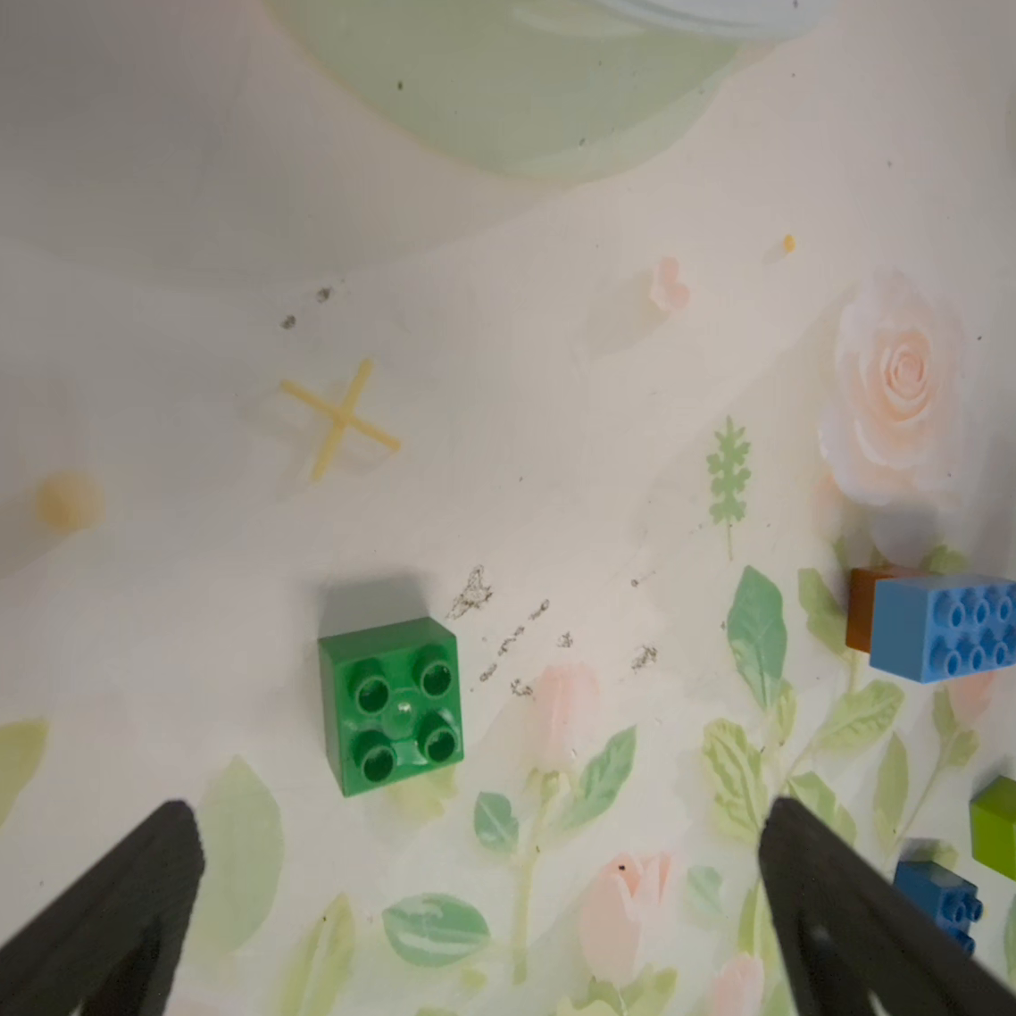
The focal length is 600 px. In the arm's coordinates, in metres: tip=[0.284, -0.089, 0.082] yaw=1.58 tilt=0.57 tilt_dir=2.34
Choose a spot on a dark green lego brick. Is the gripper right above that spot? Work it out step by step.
Dark green lego brick: pixel (388, 668)
Where the gripper would land: (391, 703)
Offset right in the image: about 0.000 m
Offset up in the image: about 0.007 m
Image right, in the arm's axes = (cos(yaw), sin(yaw)) = (cos(1.58), sin(1.58)) = (-0.009, 1.000)
Image up, in the arm's axes = (-sin(yaw), cos(yaw)) = (-1.000, -0.009)
Move = offset right * image right + offset up * image up = 0.000 * (-0.009, 1.000) + 0.007 * (-1.000, -0.009) = (-0.007, 0.000) m
Target = tip + move = (0.284, -0.089) + (-0.007, 0.000) = (0.277, -0.089) m
Distance to move = sqrt((-0.007)^2 + 0.000^2) = 0.007 m
Lined up (within 0.02 m)? 0.007 < 0.02, so yes
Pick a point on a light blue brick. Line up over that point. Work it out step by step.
Light blue brick: pixel (947, 620)
Where the gripper would land: (391, 703)
Offset right in the image: about 0.195 m
Offset up in the image: about -0.002 m
Image right, in the arm's axes = (cos(yaw), sin(yaw)) = (cos(1.58), sin(1.58)) = (-0.009, 1.000)
Image up, in the arm's axes = (-sin(yaw), cos(yaw)) = (-1.000, -0.009)
Move = offset right * image right + offset up * image up = 0.195 * (-0.009, 1.000) + (-0.002) * (-1.000, -0.009) = (0.000, 0.195) m
Target = tip + move = (0.284, -0.089) + (0.000, 0.195) = (0.284, 0.106) m
Distance to move = sqrt(0.000^2 + 0.195^2) = 0.195 m
Lined up before the move (within 0.02 m)? 0.195 >= 0.02, so no
